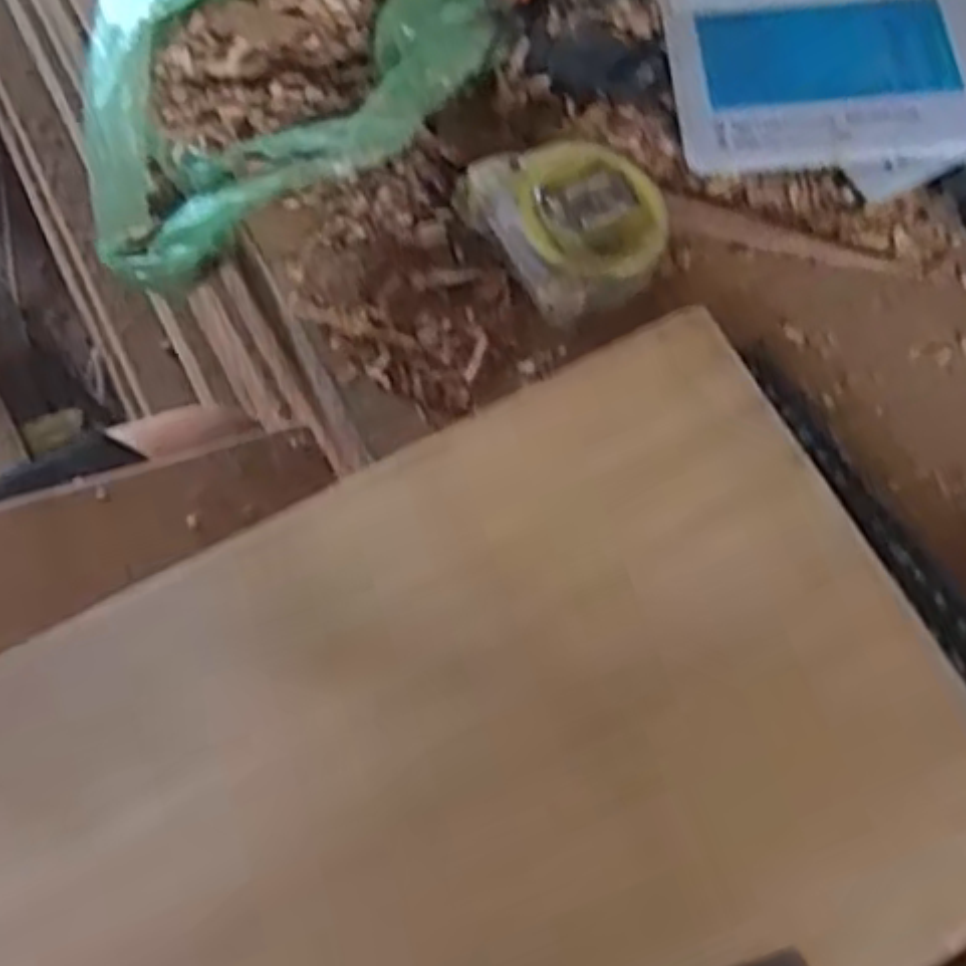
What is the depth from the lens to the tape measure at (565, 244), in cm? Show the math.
Opposite edges: (499, 154), (619, 308)
Actual span across the view ~ 7.4 cm
Span in the image = sqrt((619 - 499)**2 + (308 - 154)**2) = 195 px
Focal length ~ 1160 px
Depth = focal length * actual span / span in the image = 1160 * 7.4 / 195 = 44.0 cm
